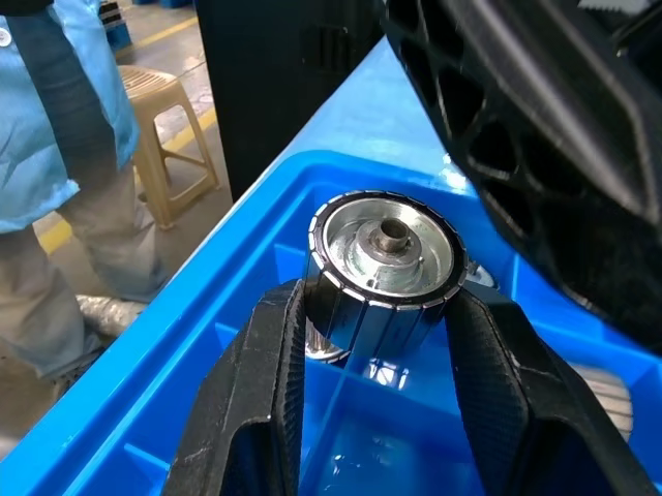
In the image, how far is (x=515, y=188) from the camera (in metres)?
0.063

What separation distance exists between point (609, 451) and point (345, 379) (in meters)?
0.096

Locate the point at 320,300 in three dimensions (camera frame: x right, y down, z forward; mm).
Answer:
(-1, 11, 88)

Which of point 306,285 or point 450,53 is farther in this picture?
point 306,285

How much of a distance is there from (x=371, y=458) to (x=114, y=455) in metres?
0.088

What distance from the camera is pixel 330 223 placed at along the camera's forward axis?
3.64 inches

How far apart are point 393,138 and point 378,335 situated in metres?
0.283

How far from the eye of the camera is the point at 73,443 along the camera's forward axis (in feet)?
0.328

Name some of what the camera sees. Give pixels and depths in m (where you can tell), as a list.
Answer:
- flanged silver roller [385, 258]: 0.085 m
- blue coat [25, 124]: 0.534 m
- stool [155, 114]

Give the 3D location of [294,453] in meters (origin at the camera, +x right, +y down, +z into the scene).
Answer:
(-0.005, 0.033, 0.067)

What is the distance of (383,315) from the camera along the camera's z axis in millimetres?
81

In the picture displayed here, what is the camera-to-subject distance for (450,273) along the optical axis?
8.8cm

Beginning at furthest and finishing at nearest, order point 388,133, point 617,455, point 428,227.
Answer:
point 388,133, point 428,227, point 617,455

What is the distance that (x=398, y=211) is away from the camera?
0.332 ft

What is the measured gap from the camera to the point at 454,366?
8.8cm

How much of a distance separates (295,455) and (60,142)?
69.1cm

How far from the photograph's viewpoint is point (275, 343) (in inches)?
2.75

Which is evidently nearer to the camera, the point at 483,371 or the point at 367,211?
the point at 483,371
